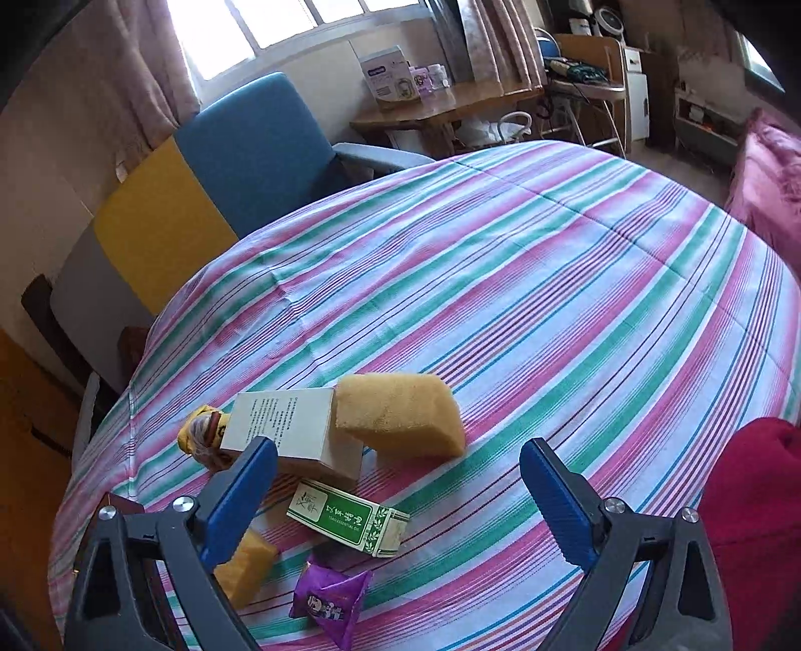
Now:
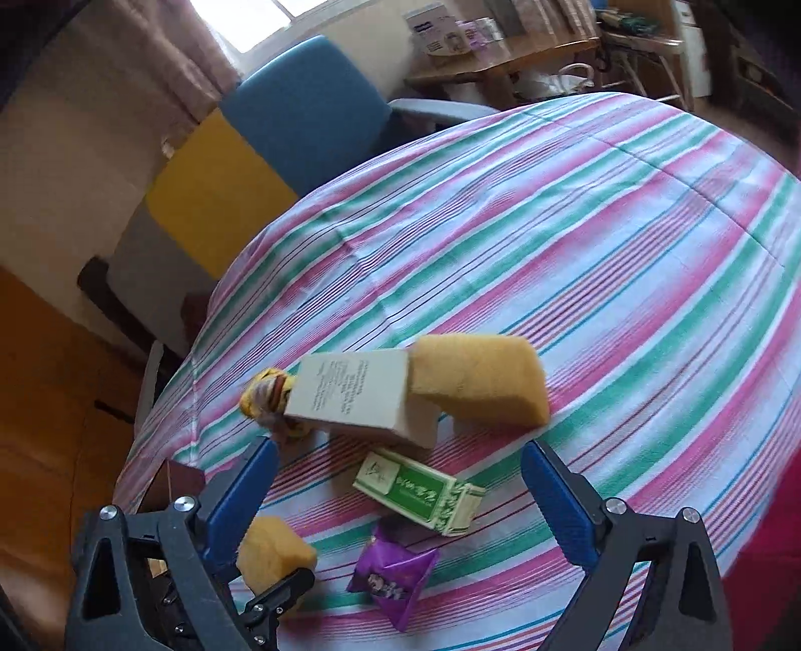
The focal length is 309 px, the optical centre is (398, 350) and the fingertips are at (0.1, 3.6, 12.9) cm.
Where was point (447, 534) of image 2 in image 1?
[376, 555]
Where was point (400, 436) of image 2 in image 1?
[327, 467]
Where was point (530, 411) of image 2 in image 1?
[447, 443]
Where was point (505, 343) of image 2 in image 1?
[421, 381]
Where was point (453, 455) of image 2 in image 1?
[377, 485]
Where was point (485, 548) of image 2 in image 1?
[416, 568]
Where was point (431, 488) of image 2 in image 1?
[358, 514]
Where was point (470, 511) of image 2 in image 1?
[396, 534]
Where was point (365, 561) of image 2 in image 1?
[303, 585]
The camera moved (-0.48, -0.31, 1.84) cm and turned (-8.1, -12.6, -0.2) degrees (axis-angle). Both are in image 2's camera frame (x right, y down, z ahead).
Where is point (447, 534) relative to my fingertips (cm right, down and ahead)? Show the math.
Match in image 1: (376, 555)
Lens distortion: too large to triangulate
Depth: about 13.6 cm
Right of the camera: about 2.5 cm
Down from the camera: about 9.4 cm
Offset = (right, down, depth) - fingertips = (2.5, 9.4, 13.6) - (0.1, 3.6, 12.9) = (2.4, 5.8, 0.7) cm
Between the fingers? no
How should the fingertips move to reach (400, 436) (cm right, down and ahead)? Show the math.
Match in image 1: (327, 467)
Lens distortion: too large to triangulate
Depth: about 17.0 cm
Right of the camera: about 0.1 cm
Down from the camera: about 4.9 cm
Offset = (right, down, depth) - fingertips = (0.1, 4.9, 17.0) - (0.1, 3.6, 12.9) = (0.0, 1.3, 4.1) cm
Between the fingers? no
